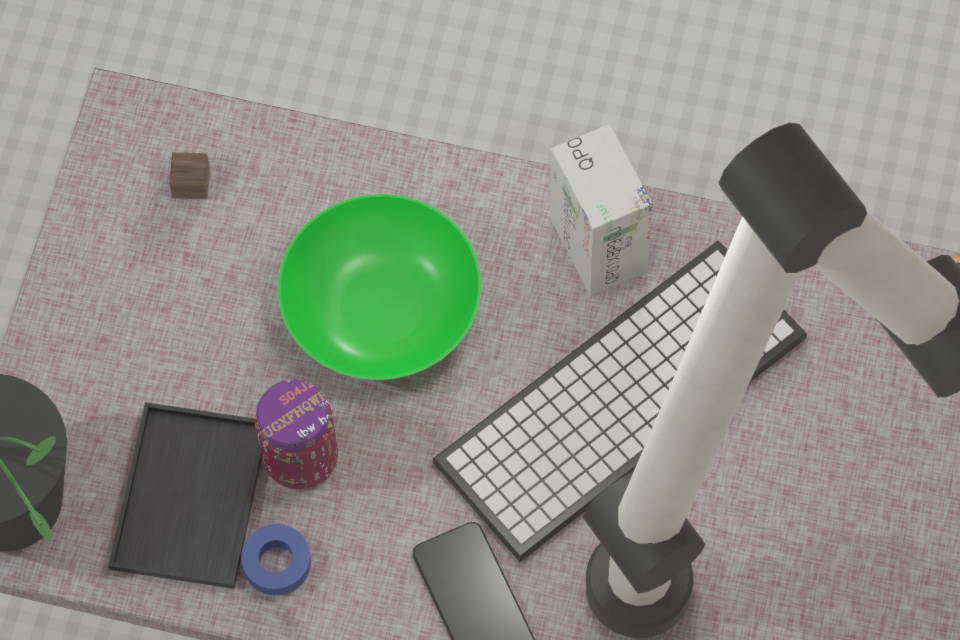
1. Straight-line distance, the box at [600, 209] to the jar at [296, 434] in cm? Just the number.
35
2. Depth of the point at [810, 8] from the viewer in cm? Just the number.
389
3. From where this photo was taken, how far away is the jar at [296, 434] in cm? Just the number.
290
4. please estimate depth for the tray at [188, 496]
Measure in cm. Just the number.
299
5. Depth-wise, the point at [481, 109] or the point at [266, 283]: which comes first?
point at [266, 283]
